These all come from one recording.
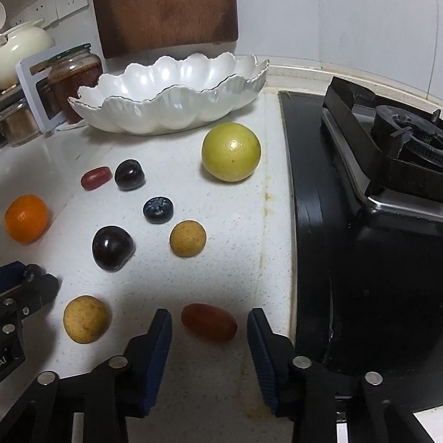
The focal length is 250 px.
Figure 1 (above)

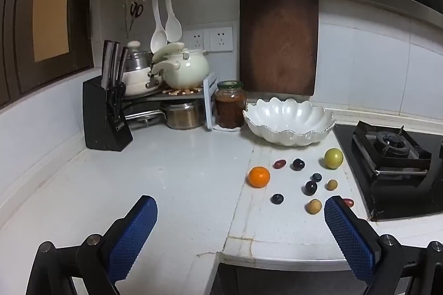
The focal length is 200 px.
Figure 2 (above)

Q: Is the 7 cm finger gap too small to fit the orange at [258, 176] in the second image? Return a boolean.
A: False
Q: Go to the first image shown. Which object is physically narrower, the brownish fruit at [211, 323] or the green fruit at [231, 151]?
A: brownish fruit
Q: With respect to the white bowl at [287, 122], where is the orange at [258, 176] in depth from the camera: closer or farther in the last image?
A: closer
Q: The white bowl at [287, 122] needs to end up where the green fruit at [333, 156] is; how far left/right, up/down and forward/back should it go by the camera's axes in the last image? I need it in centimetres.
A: right by 5.3, down by 9.8, back by 24.8
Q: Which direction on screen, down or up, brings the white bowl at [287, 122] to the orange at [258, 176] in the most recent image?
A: down
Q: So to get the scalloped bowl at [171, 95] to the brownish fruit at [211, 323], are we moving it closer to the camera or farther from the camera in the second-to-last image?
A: closer
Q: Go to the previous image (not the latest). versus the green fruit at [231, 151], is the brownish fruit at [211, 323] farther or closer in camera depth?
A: closer
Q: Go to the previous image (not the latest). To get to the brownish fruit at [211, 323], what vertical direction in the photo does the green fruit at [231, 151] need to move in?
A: down
